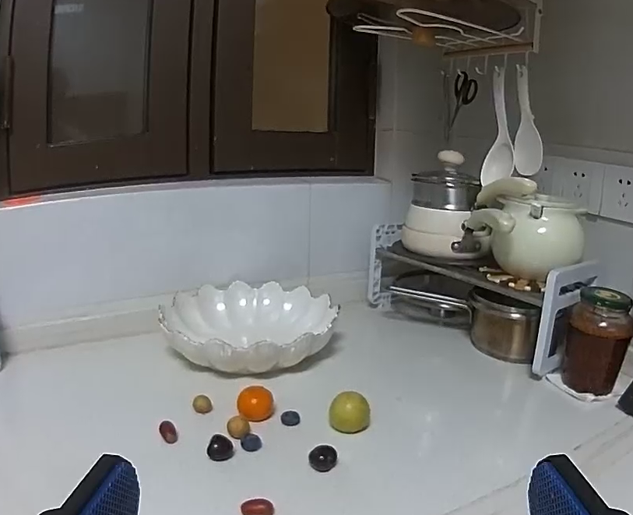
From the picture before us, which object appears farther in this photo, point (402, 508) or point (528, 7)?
point (528, 7)

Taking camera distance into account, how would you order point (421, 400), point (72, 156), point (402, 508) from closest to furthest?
point (402, 508) < point (421, 400) < point (72, 156)

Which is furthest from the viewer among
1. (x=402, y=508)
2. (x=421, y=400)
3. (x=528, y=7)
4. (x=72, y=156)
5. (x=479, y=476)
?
(x=72, y=156)

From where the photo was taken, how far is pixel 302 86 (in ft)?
3.107

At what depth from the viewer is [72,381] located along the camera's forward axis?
62.7 centimetres

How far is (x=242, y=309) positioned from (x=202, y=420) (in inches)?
12.42

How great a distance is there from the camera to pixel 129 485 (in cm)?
9.6

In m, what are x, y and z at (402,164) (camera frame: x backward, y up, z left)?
(-0.999, 0.201, -0.181)

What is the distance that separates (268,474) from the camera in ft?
1.490

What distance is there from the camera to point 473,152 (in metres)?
0.857

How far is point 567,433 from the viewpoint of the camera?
0.514 meters

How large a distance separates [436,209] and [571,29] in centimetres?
42.7

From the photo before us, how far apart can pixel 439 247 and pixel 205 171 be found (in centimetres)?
45.2

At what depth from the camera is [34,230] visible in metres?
0.707

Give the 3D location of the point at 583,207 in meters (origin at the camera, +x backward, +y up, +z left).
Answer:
(-0.692, 0.091, -0.430)

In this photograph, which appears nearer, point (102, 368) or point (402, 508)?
point (402, 508)

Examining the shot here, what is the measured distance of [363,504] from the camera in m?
0.411

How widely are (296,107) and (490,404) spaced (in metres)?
0.675

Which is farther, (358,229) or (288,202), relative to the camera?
(358,229)

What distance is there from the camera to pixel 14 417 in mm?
520

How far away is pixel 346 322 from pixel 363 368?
195mm

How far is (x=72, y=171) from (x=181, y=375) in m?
0.422

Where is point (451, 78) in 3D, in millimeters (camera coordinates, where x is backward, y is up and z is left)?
(-869, 355, -259)
